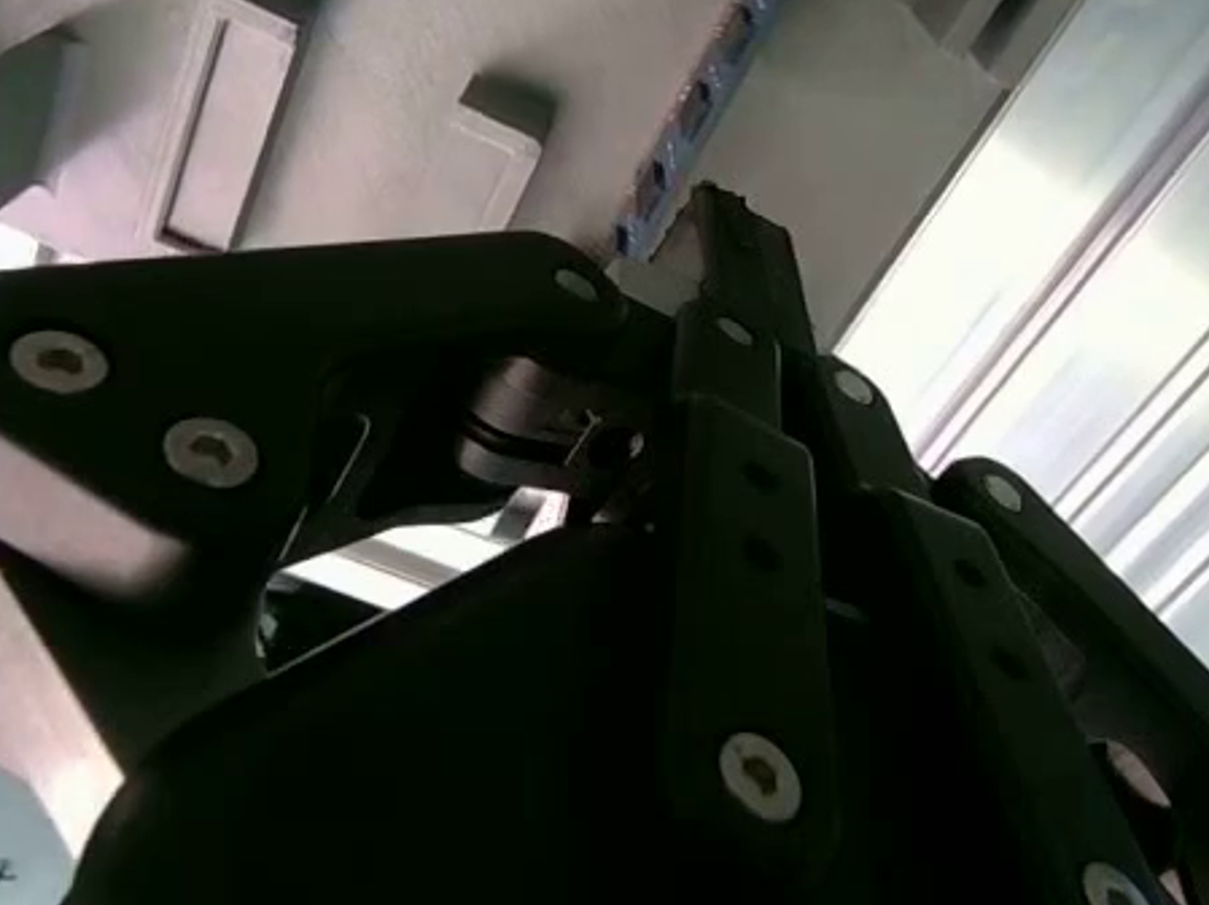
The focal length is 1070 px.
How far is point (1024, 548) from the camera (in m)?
0.117
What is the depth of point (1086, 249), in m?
0.224
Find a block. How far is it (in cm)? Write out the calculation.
Pixel: (257, 14)
Edge pixels: (175, 96), (275, 128)
Apparent span = √((275 - 175)² + (128 - 96)²) = 105 px
Physical span ≈ 1.8 cm
Depth = focal length · physical span / apparent span = 1070 · 1.8 / 105 = 18.3 cm
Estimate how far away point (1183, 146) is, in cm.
21.1
